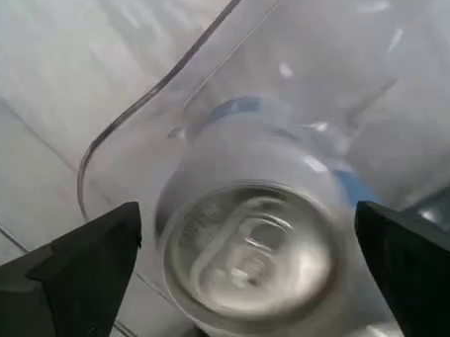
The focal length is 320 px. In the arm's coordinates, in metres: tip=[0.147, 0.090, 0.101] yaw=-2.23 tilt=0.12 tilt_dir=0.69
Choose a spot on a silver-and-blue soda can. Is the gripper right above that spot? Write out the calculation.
Silver-and-blue soda can: pixel (250, 248)
Where the gripper would land: (252, 214)
Gap right in the image ≈ 0.001 m
Gap up in the image ≈ -0.012 m
Image right, in the arm's axes = (cos(yaw), sin(yaw)) = (cos(-2.23), sin(-2.23)) = (-0.612, -0.790)
Image up, in the arm's axes = (-sin(yaw), cos(yaw)) = (0.790, -0.612)
Move = gap right × image right + gap up × image up = 0.001 × (-0.612, -0.790) + (-0.012) × (0.790, -0.612) = (-0.010, 0.007) m
Goal = tip + move = (0.147, 0.090) + (-0.010, 0.007) = (0.137, 0.097) m
Distance to move = √((-0.010)² + 0.007²) = 0.012 m
Lined up (within 0.02 m)? 0.012 < 0.02, so yes
